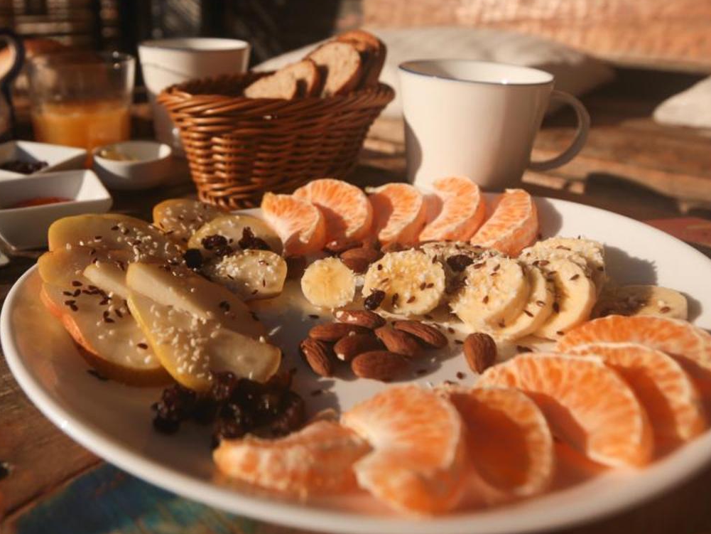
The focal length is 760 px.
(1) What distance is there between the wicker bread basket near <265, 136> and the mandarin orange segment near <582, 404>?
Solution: Approx. 10.3 in.
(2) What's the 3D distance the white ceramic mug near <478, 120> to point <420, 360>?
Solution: Approx. 7.3 in.
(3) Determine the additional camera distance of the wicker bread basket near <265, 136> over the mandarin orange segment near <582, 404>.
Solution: Approx. 8.4 in.
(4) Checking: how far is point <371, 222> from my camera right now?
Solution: Approx. 17.0 in.
